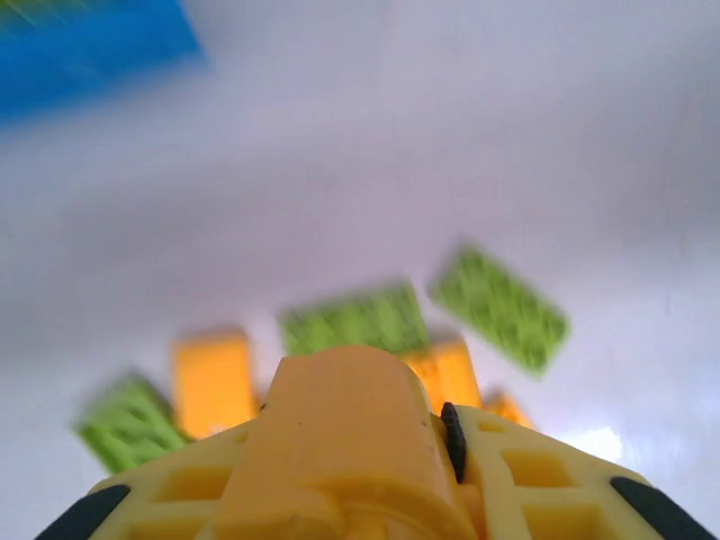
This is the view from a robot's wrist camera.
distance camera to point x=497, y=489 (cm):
6.1
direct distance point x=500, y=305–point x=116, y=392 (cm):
17.9
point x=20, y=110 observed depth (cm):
18.2
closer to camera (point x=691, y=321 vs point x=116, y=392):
point x=116, y=392
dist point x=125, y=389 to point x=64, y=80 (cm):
13.1
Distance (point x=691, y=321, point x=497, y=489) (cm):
22.4
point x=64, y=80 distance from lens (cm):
17.2
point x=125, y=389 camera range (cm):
19.6
